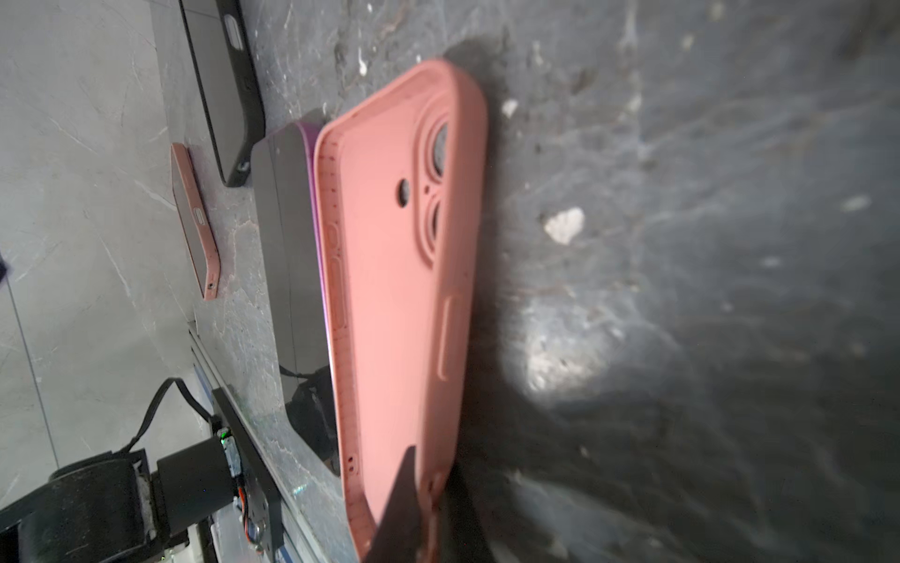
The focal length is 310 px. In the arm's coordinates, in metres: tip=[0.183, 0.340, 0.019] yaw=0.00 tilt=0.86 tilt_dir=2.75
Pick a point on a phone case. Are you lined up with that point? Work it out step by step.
Phone case: pixel (398, 200)
Spot straight below the gripper: (445, 449)
Offset right in the picture ≈ -0.016 m
Offset up in the picture ≈ 0.072 m
Picture right, in the arm's axes = (cos(yaw), sin(yaw)) = (cos(0.00), sin(0.00)) = (1.000, 0.000)
Picture up, in the arm's axes = (-sin(yaw), cos(yaw)) = (0.000, 1.000)
Move = offset right · picture right + offset up · picture up = -0.016 · (1.000, 0.000) + 0.072 · (0.000, 1.000) = (-0.016, 0.072) m
New position = tip + move = (0.183, 0.340) + (-0.016, 0.072) = (0.167, 0.412) m
Distance to move = √((-0.016)² + 0.072²) = 0.074 m
Lined up (within 0.02 m)? 0.074 ≥ 0.02, so no
